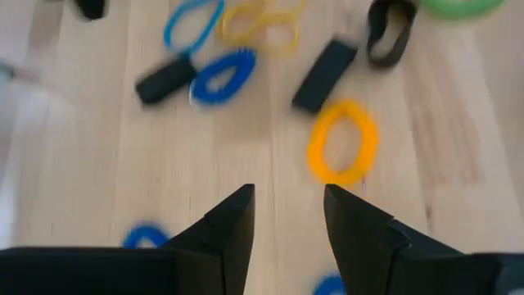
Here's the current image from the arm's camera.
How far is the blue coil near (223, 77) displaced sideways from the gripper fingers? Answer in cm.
Left: 4.5 cm.
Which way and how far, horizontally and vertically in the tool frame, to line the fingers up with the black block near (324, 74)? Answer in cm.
Right: 3.1 cm, up: 4.2 cm.
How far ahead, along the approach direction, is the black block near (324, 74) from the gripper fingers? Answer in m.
Approximately 0.093 m.
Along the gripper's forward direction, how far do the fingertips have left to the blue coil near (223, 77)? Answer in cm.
Approximately 13.0 cm.
